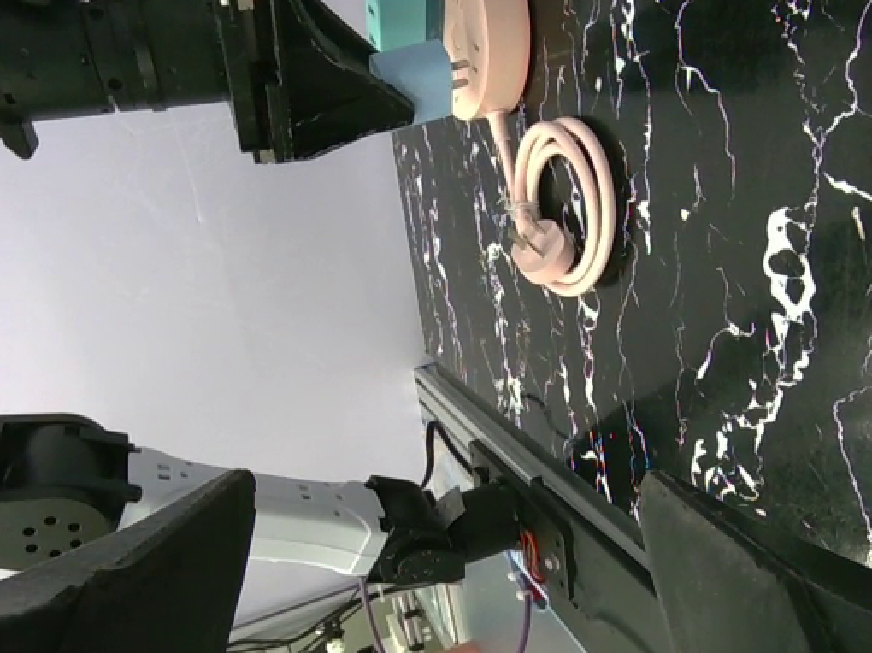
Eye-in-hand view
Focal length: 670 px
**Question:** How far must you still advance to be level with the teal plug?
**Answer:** 14.6 inches.

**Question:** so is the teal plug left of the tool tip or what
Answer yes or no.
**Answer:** Yes.

